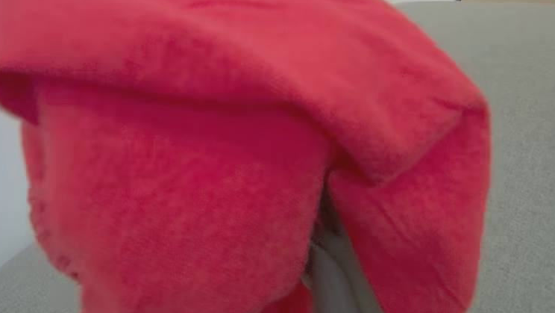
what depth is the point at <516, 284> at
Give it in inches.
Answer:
9.9 in
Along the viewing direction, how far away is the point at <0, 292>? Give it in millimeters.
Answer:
337 mm
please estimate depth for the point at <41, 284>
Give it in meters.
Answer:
0.332 m
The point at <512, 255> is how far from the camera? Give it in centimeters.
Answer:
26.6 cm
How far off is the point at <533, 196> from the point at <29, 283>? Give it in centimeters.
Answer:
45.4 cm
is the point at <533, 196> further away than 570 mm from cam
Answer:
No
